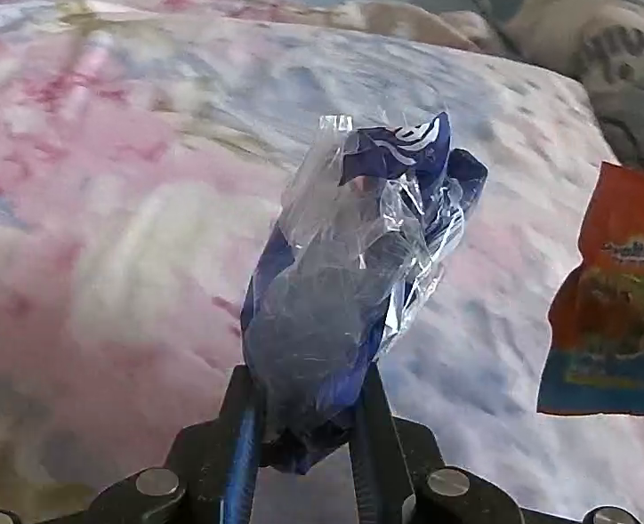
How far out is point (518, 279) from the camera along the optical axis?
0.234m

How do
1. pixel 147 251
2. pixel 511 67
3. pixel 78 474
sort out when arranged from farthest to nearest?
pixel 511 67
pixel 147 251
pixel 78 474

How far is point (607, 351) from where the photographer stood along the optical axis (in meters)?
0.148

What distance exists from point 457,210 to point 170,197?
0.435 feet

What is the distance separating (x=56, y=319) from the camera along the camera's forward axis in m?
0.173

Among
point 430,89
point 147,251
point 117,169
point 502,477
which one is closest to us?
point 502,477

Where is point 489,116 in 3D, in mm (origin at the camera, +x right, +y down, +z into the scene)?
(104, -89, 321)

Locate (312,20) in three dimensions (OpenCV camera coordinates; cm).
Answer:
(-0.7, -20.9, 44.5)

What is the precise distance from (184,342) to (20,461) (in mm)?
68

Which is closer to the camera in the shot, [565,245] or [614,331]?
[614,331]

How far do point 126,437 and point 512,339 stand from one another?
149 mm

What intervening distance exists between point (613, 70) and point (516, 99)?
6.56 inches

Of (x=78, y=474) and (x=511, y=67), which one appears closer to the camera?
(x=78, y=474)

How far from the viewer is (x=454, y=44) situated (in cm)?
45.1

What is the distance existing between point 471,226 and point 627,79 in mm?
299

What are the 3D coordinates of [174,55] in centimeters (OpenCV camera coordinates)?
(-8.5, -11.9, 29.4)

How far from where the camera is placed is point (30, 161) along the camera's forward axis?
21.8 centimetres

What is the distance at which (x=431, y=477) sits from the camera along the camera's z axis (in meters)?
0.080

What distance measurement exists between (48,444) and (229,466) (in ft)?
0.311

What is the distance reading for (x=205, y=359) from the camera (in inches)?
7.02

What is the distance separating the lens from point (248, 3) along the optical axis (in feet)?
1.602

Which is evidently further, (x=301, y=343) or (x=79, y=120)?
(x=79, y=120)

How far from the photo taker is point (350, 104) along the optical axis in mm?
294
